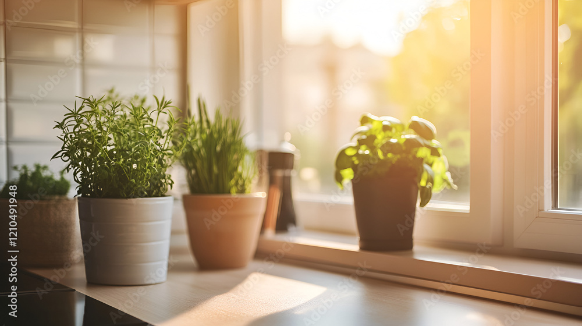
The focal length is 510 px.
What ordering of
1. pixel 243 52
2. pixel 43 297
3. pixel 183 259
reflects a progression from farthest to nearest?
pixel 243 52 → pixel 183 259 → pixel 43 297

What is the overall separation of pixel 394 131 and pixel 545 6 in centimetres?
36

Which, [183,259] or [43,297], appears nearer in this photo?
[43,297]

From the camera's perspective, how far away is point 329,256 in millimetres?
1152

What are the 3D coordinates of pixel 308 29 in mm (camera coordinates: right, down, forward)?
(54, -406, 1571)

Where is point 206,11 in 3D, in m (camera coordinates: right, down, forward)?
(-0.24, -0.43, 1.45)

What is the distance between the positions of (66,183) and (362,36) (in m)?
0.84

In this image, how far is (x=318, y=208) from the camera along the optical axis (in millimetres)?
1457

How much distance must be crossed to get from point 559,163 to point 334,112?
25.8 inches

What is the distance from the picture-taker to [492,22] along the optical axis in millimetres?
1031

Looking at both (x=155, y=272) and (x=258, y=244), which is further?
(x=258, y=244)

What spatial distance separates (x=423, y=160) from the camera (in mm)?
1043

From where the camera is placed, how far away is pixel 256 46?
62.0 inches

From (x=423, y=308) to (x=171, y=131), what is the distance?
0.56 meters

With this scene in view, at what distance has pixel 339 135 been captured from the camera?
4.82ft

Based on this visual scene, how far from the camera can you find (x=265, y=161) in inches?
54.9

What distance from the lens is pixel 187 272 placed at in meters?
1.14

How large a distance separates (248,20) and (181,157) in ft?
1.90

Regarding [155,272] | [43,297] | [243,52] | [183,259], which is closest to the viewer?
[43,297]

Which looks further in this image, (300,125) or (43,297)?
(300,125)

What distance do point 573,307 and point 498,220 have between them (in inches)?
11.6

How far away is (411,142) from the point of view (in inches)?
39.7

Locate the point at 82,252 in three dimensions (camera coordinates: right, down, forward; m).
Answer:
(-0.44, 0.19, 1.10)
